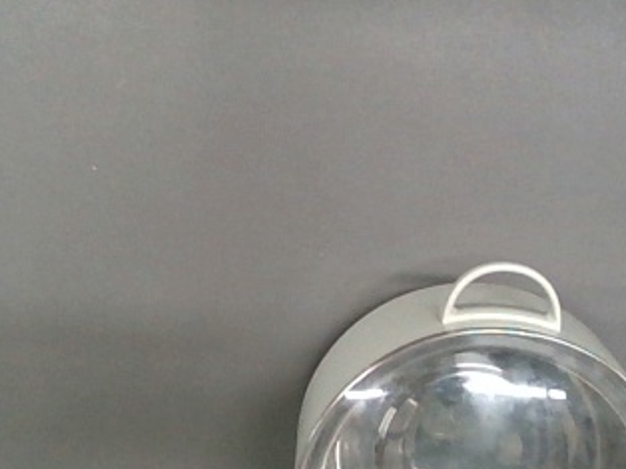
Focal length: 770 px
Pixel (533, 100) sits 22.0 in from the camera.
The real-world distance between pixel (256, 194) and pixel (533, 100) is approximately 8.4 in.
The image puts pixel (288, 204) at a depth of 22.7 in.
